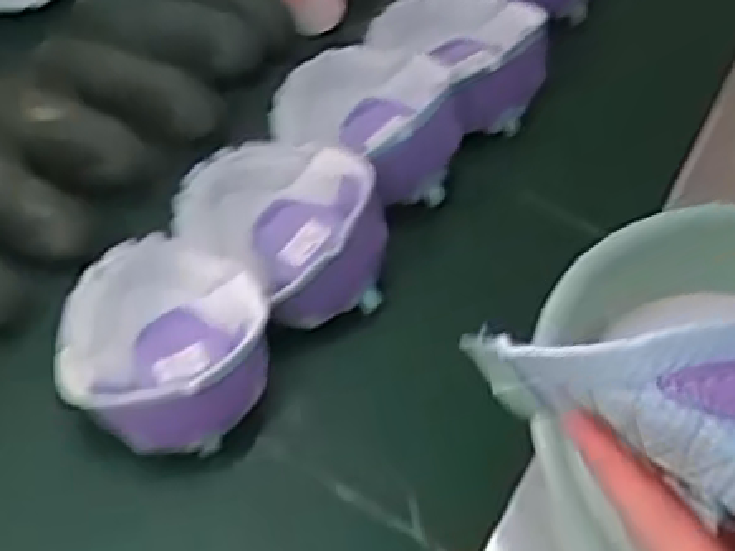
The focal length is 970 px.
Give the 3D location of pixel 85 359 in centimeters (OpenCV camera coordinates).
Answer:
(-19.7, 5.9, 66.2)

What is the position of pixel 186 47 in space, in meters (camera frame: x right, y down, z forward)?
(-0.155, -0.195, 0.813)

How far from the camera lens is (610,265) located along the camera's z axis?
612mm

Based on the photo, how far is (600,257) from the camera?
1.992 ft

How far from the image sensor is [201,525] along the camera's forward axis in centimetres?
62.8

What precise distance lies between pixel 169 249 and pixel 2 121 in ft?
0.55

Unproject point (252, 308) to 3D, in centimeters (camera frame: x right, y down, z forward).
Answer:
(-8.1, 2.3, 67.7)

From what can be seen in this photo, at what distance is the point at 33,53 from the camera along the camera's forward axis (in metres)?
0.78

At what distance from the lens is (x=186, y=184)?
0.76 metres

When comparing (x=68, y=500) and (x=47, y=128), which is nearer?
(x=68, y=500)

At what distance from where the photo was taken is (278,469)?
0.64 meters

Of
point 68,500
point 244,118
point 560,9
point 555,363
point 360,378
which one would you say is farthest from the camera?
point 560,9

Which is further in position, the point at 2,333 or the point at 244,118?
the point at 244,118

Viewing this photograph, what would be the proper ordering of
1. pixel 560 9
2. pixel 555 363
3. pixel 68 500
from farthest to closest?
1. pixel 560 9
2. pixel 68 500
3. pixel 555 363

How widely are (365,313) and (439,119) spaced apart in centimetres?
17.0

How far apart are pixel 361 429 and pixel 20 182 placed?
0.30m

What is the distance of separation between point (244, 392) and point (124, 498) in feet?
0.35

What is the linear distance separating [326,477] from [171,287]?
0.571ft

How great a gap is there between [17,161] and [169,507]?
278 mm

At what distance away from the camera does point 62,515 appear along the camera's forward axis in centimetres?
61.3

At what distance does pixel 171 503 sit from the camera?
631mm

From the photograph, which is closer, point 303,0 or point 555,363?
point 555,363

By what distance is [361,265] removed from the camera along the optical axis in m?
0.70
